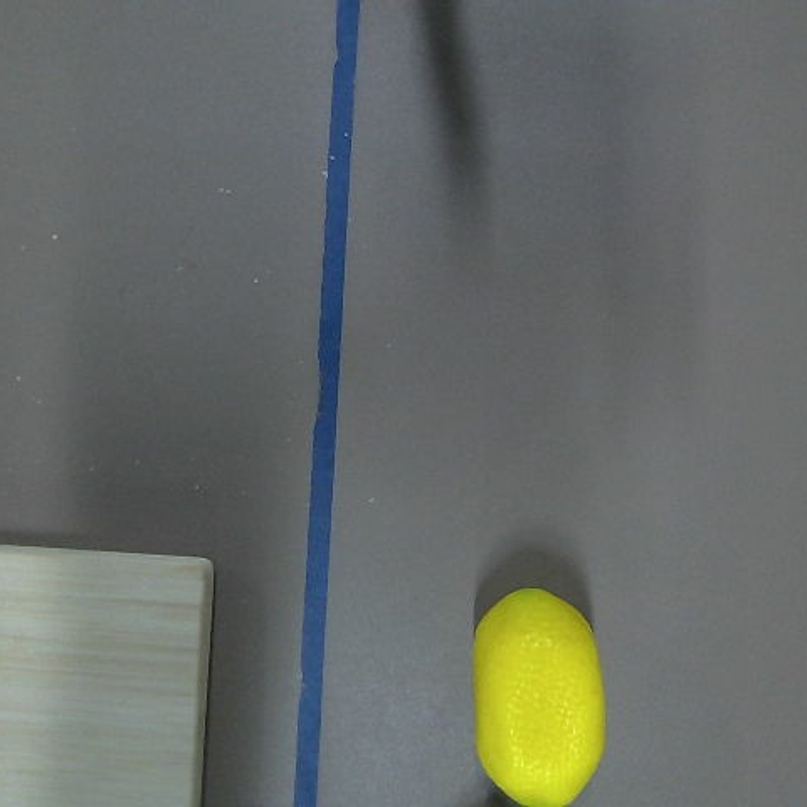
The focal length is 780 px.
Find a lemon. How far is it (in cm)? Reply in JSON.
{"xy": [542, 706], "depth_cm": 30.3}
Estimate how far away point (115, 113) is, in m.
0.349
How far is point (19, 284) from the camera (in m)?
0.348
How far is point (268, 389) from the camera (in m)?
0.348
